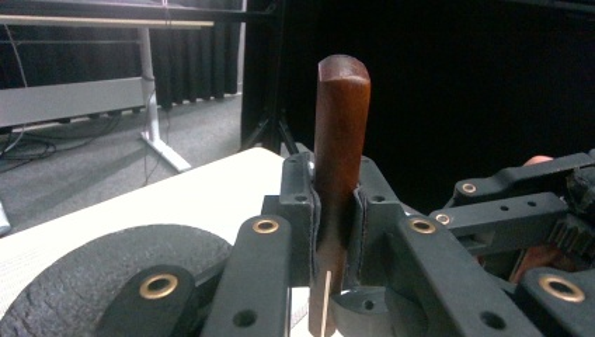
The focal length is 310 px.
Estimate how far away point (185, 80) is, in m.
2.29
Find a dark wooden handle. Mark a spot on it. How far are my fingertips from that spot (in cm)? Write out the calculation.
Where the fingertips would meet: at (323, 189), depth ≈ 11.4 cm
Dark wooden handle: at (344, 79), depth ≈ 7.2 cm
Ahead = object depth - fingertip depth = 7.2 - 11.4 = -4.2 cm
Right of the fingertips ≈ 0.2 cm
Down from the fingertips ≈ -2.9 cm
Distance = √(ahead² + right² + down²) = √((-4.2)² + 0.2² + (-2.9)²) = 5.1 cm
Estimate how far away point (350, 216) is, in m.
0.09
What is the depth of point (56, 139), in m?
1.69
